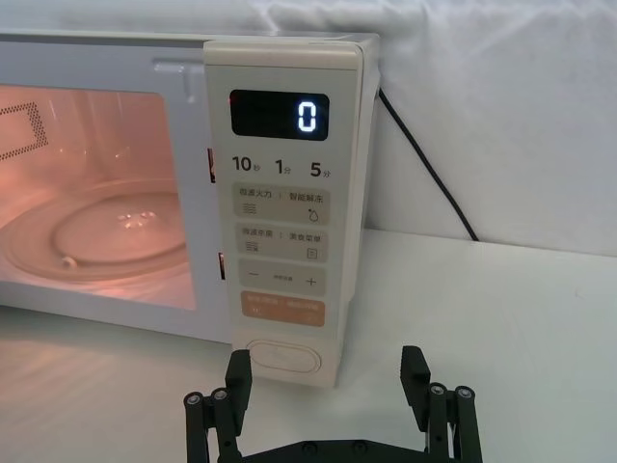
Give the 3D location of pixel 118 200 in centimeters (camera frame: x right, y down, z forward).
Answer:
(-24.4, -4.4, 48.7)

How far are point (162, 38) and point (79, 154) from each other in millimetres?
409

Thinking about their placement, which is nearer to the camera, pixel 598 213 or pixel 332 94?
pixel 332 94

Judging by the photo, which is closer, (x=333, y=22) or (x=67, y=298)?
(x=67, y=298)

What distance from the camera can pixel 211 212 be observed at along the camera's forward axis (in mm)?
236

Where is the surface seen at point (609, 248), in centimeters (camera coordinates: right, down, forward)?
(39.1, 1.8, 48.7)

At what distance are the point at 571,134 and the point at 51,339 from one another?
0.59 meters

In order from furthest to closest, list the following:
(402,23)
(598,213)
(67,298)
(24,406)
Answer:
(598,213) → (402,23) → (67,298) → (24,406)

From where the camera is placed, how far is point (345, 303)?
28.1 cm

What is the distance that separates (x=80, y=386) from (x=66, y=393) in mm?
11

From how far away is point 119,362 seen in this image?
0.33m

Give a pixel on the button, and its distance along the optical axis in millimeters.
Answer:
(281, 360), 288 millimeters

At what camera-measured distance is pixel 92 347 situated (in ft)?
1.13

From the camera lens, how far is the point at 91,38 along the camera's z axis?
20.0 cm

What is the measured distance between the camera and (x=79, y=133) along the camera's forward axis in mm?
520

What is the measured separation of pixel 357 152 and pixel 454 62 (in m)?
0.30

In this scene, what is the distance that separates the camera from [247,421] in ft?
0.95

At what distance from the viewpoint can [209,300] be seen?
0.893 ft
